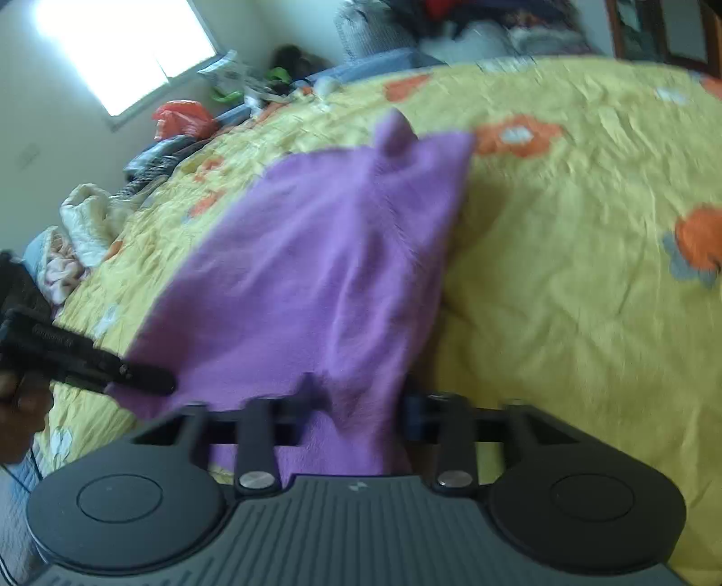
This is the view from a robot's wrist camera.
**Estimate the true distance between pixel column 312, row 173 and pixel column 146, row 65. (Unit: millimetres) No need to be exact.**
2546

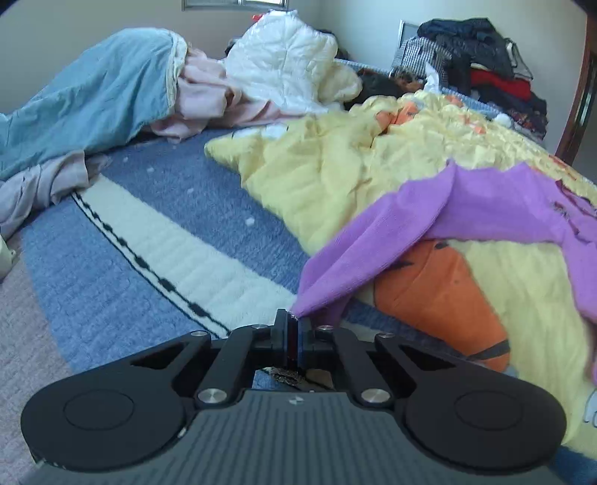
**Estimate the true distance between pixel column 149, row 113 and pixel column 265, row 66. (Unit: millimetres) No need to be exact.**
241

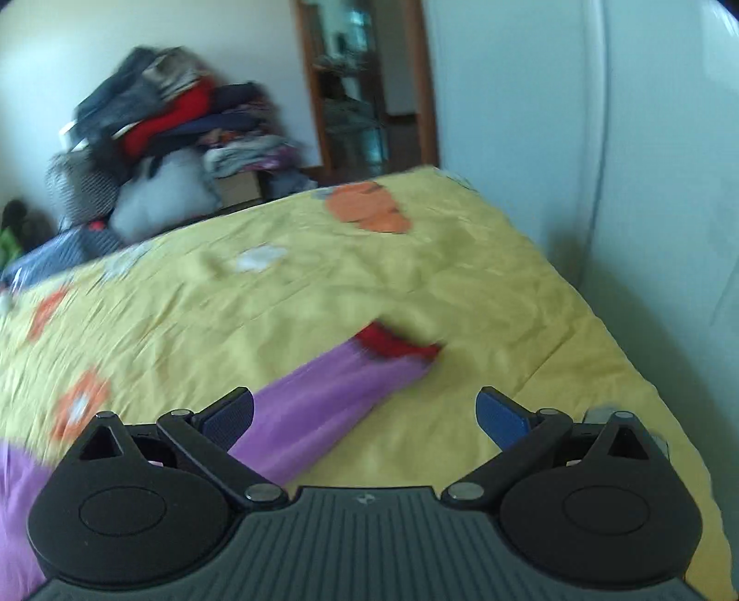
**Estimate the true distance between pixel column 313, row 519 and pixel column 651, row 212. (Unit: millimetres) No need to be exact.**
534

